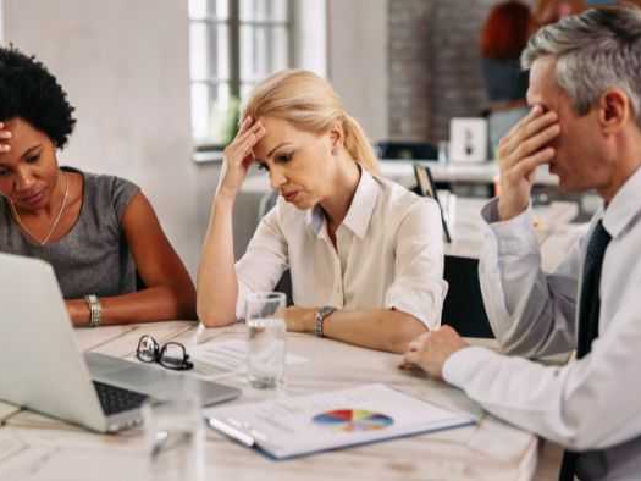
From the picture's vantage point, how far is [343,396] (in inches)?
57.1

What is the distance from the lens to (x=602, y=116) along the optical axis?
4.80 ft

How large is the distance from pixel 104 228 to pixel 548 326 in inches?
43.9

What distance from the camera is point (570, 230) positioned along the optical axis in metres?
3.60

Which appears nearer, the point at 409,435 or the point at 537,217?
the point at 409,435

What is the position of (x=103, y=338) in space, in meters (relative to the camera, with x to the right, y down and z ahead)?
(-0.43, 0.20, 1.89)

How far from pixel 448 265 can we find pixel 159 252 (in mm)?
722

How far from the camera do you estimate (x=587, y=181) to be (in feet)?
4.99

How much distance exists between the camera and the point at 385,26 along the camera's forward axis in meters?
7.33

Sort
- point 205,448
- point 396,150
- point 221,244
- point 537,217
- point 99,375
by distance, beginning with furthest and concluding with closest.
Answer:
point 396,150 → point 537,217 → point 221,244 → point 99,375 → point 205,448

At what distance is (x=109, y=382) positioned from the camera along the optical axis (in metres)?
1.53

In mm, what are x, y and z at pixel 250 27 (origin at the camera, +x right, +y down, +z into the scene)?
(-455, -1391, 6200)

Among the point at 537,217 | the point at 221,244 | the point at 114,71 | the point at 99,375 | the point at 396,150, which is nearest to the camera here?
the point at 99,375

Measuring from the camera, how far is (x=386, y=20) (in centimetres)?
735

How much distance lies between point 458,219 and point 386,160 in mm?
2235

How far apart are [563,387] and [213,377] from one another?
1.94 ft

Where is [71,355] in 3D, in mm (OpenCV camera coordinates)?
(-336, 156, 1276)

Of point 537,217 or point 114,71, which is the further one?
point 114,71

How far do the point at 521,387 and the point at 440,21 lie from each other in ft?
22.1

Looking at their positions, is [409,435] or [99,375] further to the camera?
[99,375]

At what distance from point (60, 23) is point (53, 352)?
327 centimetres

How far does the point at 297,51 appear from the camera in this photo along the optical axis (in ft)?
21.9

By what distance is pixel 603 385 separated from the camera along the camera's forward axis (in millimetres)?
1271
